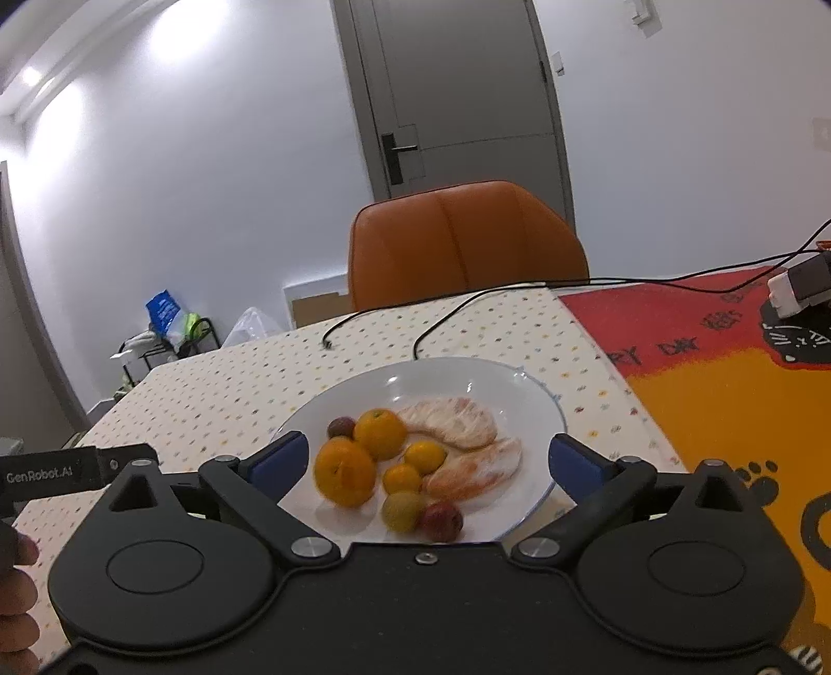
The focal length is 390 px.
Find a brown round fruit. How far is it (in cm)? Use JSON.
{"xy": [442, 521], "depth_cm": 20.0}
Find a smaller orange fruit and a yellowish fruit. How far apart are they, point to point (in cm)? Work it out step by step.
Smaller orange fruit: at (402, 476), depth ≈ 23.7 cm
Yellowish fruit: at (425, 455), depth ≈ 25.3 cm
Difference in the image plane ≈ 1.7 cm
Depth difference = 25.3 − 23.7 = 1.6 cm
Total distance = √(difference in the image plane² + depth difference²) = √(1.7² + 1.6²) = 2.3 cm
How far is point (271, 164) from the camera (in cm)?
157.0
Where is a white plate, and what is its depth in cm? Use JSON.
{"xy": [526, 411], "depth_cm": 26.8}
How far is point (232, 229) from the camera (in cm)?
168.4
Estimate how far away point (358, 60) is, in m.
1.378
